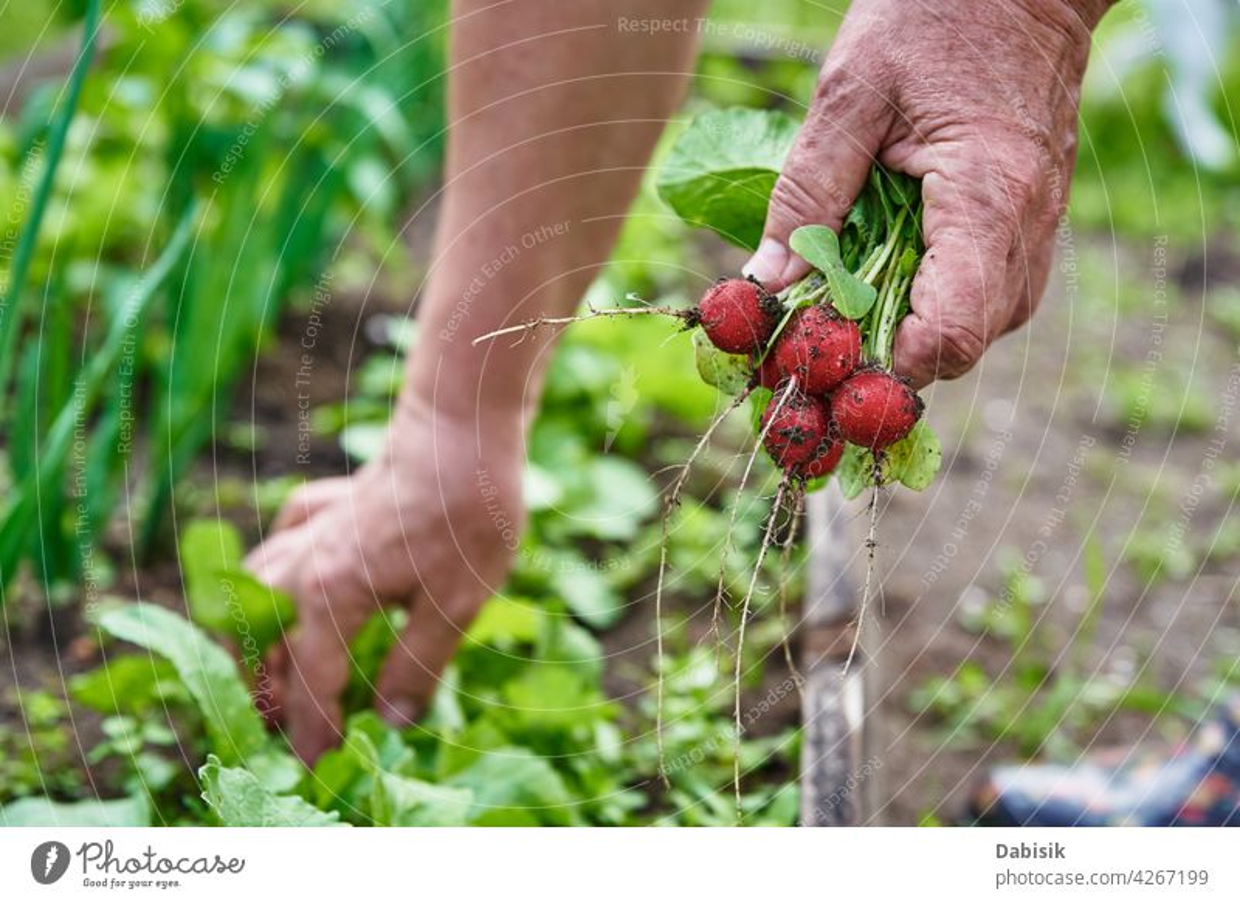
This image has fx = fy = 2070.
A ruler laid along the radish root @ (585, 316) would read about 6.7 cm.
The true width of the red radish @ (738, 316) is 2.5 cm.
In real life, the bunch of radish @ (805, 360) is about 20.4 cm long.
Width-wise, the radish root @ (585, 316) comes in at 0.3 cm.
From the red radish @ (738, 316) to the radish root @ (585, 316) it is 4.6 cm.
